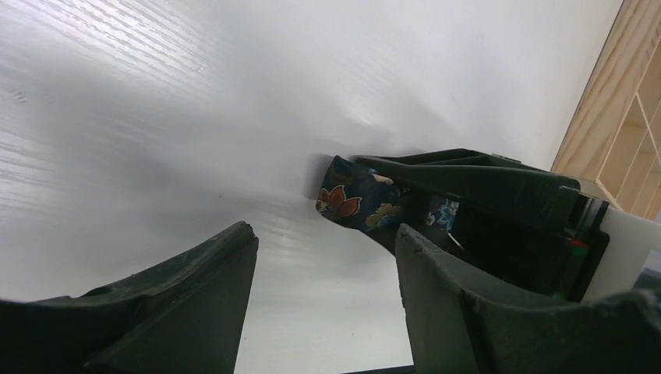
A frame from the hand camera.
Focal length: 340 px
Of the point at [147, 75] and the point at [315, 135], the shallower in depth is the point at [147, 75].
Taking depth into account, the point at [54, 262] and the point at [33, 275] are 0.8 cm apart.
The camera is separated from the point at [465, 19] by 25.3 cm.
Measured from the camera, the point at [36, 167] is 13.0 cm away.
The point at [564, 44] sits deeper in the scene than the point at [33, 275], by 21.9 cm.
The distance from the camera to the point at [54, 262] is 14.1 cm.
